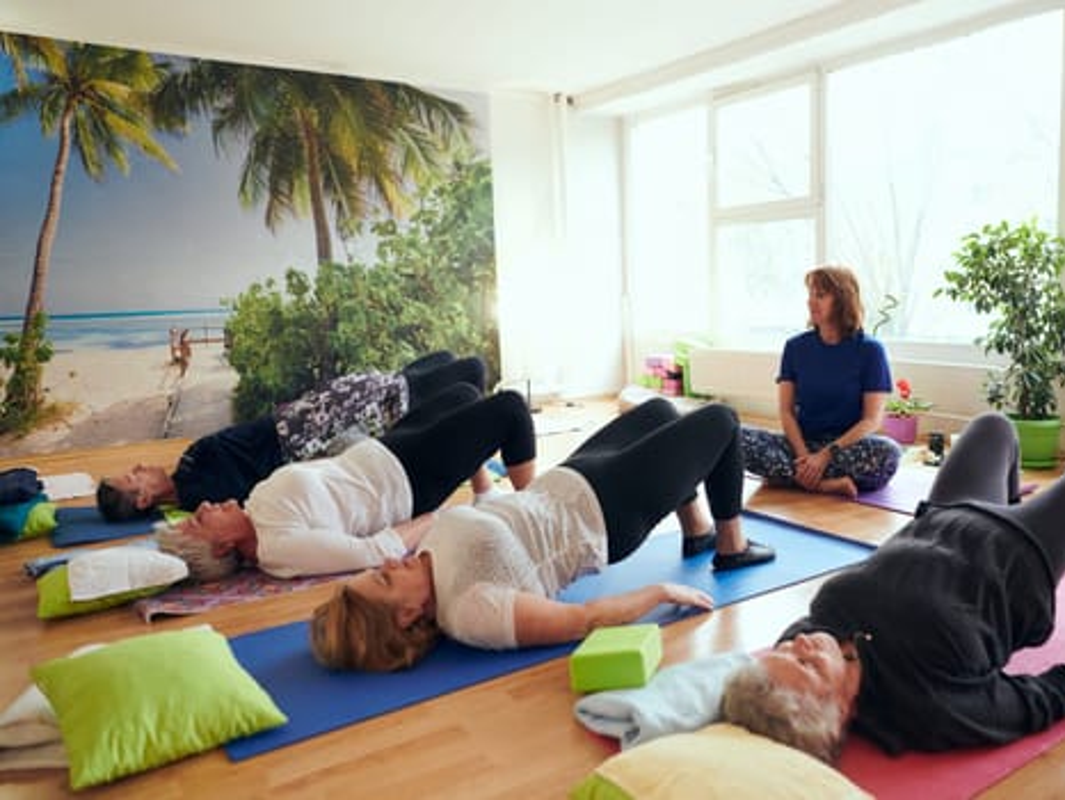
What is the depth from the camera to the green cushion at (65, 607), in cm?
271.3
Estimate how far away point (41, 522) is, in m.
3.678
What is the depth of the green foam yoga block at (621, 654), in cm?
198.6
